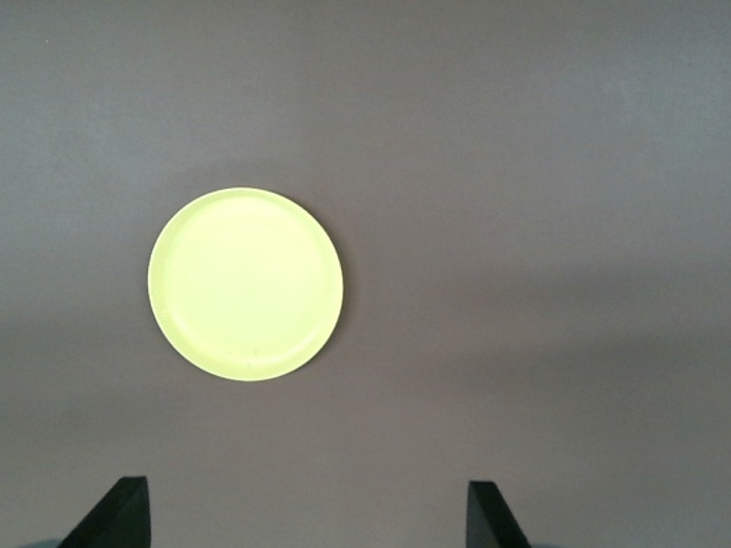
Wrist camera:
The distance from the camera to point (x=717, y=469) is 21.3 inches.
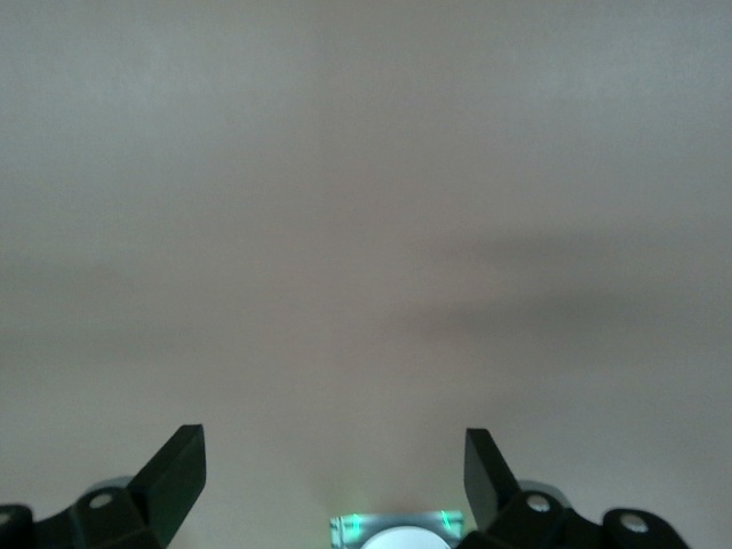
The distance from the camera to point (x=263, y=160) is 19.5 inches.
